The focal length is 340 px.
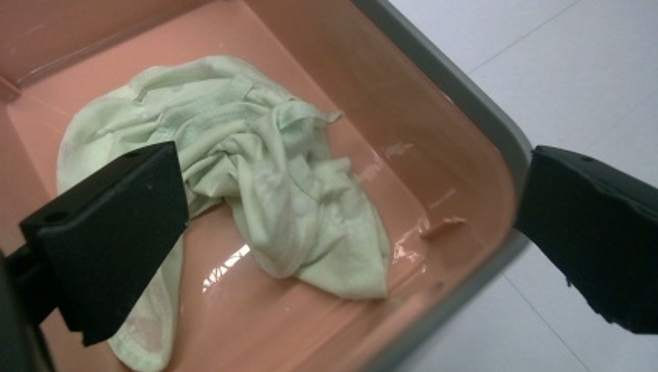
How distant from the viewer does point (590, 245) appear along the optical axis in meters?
0.07

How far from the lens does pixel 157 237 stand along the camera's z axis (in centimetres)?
7.5

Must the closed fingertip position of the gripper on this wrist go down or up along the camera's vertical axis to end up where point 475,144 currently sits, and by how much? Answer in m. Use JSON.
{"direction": "up", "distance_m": 0.023}

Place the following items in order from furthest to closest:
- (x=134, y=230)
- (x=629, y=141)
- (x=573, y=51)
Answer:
(x=573, y=51) → (x=629, y=141) → (x=134, y=230)

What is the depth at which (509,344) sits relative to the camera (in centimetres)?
17.4

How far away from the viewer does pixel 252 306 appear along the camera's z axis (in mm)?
175

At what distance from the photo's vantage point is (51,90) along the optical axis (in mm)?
220

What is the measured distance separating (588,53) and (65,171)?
35.4cm

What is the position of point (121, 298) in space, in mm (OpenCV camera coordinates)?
(-40, 22, 65)

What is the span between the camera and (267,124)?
16.1 centimetres

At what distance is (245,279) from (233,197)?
44 mm

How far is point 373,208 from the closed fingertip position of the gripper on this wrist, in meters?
0.07

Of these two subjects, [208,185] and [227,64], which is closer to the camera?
[208,185]

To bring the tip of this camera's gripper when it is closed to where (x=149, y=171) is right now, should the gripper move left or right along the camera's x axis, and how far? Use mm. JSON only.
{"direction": "left", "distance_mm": 49}

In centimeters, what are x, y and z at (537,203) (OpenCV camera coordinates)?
(5.1, 0.4, 8.1)

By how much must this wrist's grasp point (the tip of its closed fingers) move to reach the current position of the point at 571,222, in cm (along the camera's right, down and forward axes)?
(4.2, 0.1, -4.1)

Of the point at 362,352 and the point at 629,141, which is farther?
the point at 629,141

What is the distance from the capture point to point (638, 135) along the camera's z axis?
22.7 cm

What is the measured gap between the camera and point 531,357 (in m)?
0.17

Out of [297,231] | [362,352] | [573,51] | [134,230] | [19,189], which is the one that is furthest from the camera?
[573,51]

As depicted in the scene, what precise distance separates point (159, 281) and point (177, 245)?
0.02 m

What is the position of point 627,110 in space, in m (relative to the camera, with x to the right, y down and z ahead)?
(0.211, -0.052, 0.234)

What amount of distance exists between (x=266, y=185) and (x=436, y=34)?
186mm

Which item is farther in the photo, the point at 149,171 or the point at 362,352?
the point at 362,352

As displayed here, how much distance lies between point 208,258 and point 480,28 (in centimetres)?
25.2

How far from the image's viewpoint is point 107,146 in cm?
18.1

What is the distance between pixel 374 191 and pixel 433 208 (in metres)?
0.04
